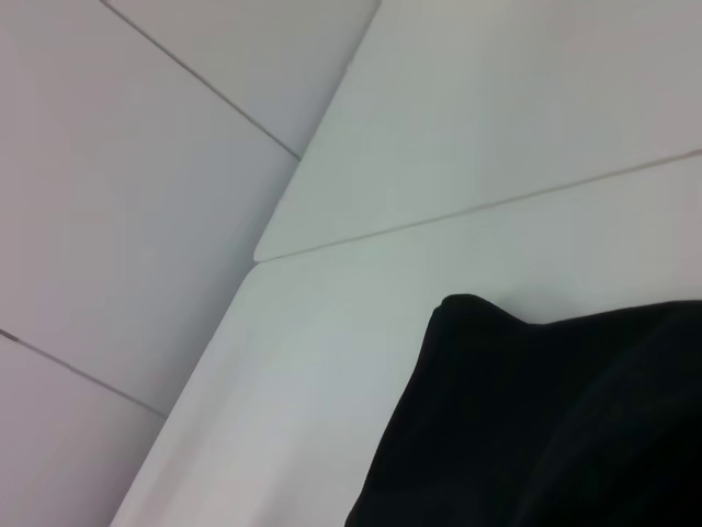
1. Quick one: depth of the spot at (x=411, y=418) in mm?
Roughly 421 mm
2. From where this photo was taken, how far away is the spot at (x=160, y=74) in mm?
Roughly 823 mm
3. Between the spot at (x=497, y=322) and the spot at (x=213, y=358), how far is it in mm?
Roughly 438 mm
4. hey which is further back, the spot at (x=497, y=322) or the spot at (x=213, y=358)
The spot at (x=213, y=358)
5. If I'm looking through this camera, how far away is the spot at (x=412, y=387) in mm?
Roughly 435 mm
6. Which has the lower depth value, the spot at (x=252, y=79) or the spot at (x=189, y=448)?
The spot at (x=189, y=448)
